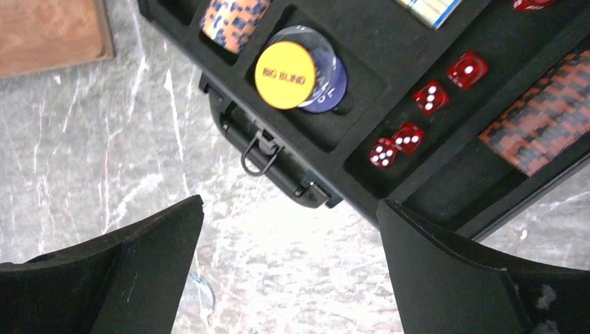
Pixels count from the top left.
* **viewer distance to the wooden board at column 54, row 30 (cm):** 35
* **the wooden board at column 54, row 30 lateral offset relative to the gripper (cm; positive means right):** -28
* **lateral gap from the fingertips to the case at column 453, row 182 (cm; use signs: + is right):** 12
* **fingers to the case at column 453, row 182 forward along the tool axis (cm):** 5
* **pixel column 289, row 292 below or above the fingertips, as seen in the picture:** below
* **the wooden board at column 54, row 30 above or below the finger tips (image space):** above
